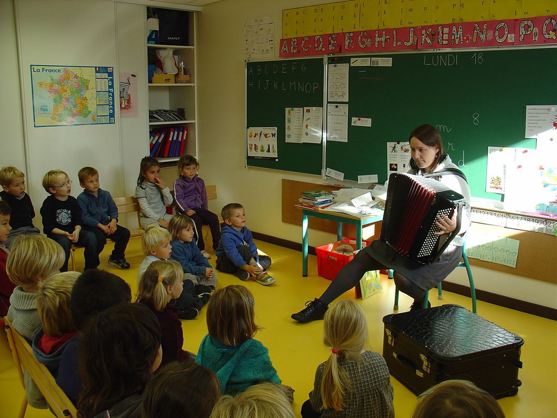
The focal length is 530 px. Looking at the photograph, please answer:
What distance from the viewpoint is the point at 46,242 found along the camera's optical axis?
2.57 metres

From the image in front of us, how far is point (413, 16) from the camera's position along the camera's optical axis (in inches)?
159

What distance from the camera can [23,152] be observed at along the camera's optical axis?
4.91 metres

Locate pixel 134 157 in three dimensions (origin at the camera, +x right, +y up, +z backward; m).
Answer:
(-1.52, 0.55, -5.64)

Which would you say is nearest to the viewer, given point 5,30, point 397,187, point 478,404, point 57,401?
point 478,404

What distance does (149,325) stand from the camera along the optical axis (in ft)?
5.26

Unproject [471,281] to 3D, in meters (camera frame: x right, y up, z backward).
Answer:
(1.24, -0.46, -3.44)

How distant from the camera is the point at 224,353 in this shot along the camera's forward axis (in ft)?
7.04

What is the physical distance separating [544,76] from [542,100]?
15 centimetres

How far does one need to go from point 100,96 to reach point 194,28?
55.2 inches

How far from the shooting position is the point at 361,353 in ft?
6.98

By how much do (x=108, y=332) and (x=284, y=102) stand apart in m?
3.90

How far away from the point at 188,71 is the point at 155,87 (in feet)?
1.44

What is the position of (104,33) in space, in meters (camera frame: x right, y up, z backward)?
(-1.71, 1.73, -5.25)

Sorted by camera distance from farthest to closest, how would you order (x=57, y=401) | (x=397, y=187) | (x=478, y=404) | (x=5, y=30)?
(x=5, y=30)
(x=397, y=187)
(x=57, y=401)
(x=478, y=404)

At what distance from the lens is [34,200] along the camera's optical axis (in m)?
4.99

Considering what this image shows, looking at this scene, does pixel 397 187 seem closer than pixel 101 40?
Yes

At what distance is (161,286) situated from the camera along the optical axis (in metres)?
2.54

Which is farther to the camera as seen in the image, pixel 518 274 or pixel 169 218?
pixel 169 218

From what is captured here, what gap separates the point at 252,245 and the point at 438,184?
1947 millimetres

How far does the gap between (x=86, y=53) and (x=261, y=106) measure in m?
1.76

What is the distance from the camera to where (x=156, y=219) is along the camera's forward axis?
4992 millimetres
